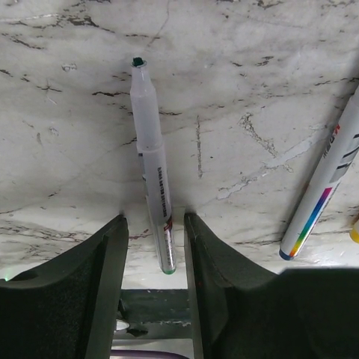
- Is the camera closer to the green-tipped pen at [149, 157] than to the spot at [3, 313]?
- no
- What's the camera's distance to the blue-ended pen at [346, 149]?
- 10.3 cm
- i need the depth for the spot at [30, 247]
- 16.6 cm
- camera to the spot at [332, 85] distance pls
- 9.5 cm
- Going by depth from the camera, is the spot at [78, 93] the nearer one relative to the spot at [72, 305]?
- no
